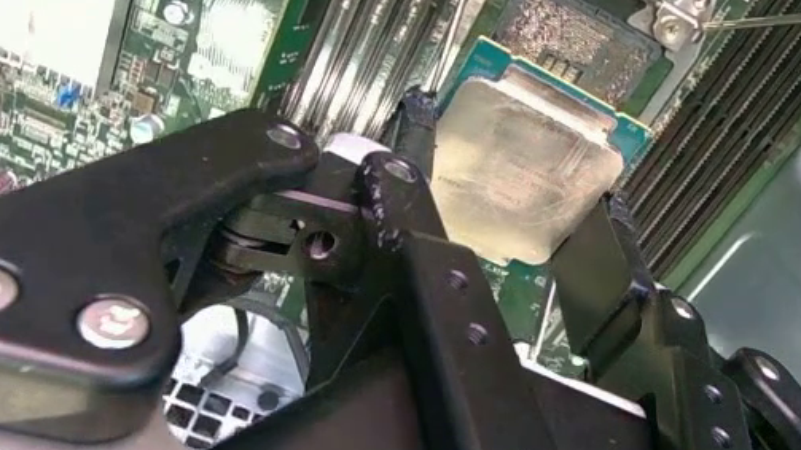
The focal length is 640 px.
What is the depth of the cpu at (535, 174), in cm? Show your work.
Physical size ≈ 4.3 cm
Edge pixels: (437, 115), (590, 207)
Size in the image = √((590 − 437)² + (207 − 115)²) = 179 px
Distance = focal length × physical size ÷ size in the image = 640 × 4.3 ÷ 179 = 15.4 cm
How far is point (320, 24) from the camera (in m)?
0.203
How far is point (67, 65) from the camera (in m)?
0.208
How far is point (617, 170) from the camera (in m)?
0.144
